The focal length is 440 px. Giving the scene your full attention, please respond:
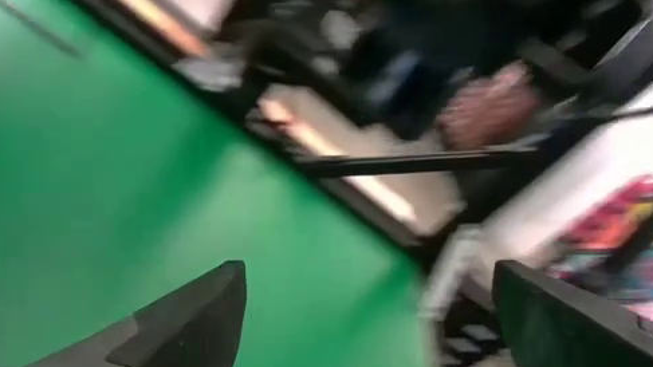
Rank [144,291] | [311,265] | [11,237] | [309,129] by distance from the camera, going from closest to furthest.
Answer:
1. [11,237]
2. [144,291]
3. [311,265]
4. [309,129]

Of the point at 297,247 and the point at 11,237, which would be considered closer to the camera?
the point at 11,237

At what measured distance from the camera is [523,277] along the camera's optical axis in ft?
0.301

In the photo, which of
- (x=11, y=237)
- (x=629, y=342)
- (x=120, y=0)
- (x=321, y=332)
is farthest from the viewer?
(x=120, y=0)

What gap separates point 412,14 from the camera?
211 mm

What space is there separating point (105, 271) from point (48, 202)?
0.218 feet

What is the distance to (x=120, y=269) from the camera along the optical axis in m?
0.315

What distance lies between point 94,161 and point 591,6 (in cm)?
37.2

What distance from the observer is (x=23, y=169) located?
1.060 ft

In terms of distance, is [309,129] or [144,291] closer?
[144,291]

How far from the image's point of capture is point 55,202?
1.050 ft

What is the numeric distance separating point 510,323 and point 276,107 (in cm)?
55.7

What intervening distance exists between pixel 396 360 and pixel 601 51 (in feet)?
1.210

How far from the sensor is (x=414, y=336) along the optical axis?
0.520m

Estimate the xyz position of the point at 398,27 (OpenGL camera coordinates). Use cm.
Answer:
(3.6, 7.7, -21.6)

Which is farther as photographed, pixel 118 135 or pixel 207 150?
pixel 207 150

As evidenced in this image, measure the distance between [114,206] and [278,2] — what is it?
60.2cm

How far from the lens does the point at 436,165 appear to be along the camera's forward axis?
0.606m

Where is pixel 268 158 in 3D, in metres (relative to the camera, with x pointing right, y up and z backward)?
(-0.078, 0.033, -0.590)

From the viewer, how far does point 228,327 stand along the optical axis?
92 millimetres

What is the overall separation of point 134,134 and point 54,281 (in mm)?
197

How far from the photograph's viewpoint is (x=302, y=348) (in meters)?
0.380

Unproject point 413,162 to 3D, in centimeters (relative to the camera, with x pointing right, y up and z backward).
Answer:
(12.2, 2.9, -60.8)
